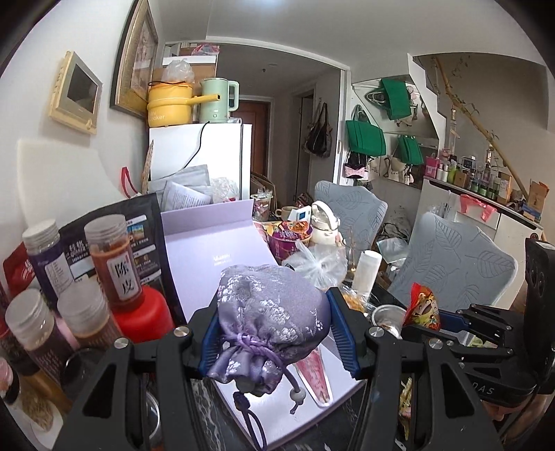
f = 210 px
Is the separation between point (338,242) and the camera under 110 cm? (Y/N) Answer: Y
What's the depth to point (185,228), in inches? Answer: 17.3 in.
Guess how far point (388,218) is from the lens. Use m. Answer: Point (388,218) sits about 2.018 m away.
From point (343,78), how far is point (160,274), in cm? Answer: Close to 221.2 cm.
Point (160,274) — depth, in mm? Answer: The depth is 346 mm.
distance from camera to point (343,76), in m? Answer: 1.588 m or so.
